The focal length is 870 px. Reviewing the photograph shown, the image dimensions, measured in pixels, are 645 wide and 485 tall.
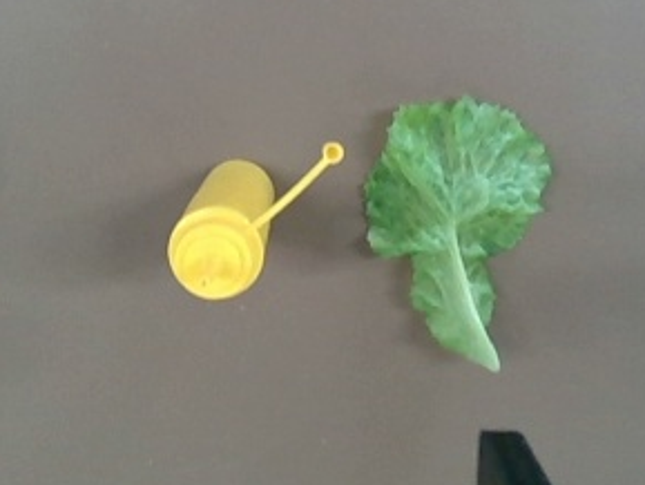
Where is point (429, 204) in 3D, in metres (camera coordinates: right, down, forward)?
(0.067, -0.025, 0.553)

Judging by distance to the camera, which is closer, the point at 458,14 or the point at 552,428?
the point at 458,14

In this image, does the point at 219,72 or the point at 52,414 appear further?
the point at 52,414

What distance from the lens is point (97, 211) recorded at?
0.568 meters

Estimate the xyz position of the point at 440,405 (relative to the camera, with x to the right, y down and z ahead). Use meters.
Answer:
(0.080, 0.109, 0.610)

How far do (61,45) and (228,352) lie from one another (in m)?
0.231

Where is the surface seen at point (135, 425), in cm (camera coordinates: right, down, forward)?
(-13.0, 12.5, 60.9)

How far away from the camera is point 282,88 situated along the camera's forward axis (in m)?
0.549

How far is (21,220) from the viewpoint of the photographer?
568 millimetres

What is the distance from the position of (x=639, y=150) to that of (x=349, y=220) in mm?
194

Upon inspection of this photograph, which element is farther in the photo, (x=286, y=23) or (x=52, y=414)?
(x=52, y=414)

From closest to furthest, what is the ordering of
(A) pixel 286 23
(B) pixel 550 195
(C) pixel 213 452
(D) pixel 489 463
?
(D) pixel 489 463 → (A) pixel 286 23 → (B) pixel 550 195 → (C) pixel 213 452

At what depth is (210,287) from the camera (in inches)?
16.78

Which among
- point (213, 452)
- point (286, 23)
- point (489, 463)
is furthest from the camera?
point (213, 452)

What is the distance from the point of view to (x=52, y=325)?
1.929 feet

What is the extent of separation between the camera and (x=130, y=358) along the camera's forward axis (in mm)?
596

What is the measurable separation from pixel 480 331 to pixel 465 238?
5.9cm

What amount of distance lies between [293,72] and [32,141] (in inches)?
6.96

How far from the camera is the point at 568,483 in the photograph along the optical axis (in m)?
0.627

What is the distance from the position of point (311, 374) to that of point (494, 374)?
124mm

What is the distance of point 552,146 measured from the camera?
0.564 meters

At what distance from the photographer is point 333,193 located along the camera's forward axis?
0.568 metres

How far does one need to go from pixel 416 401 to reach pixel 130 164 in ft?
0.823
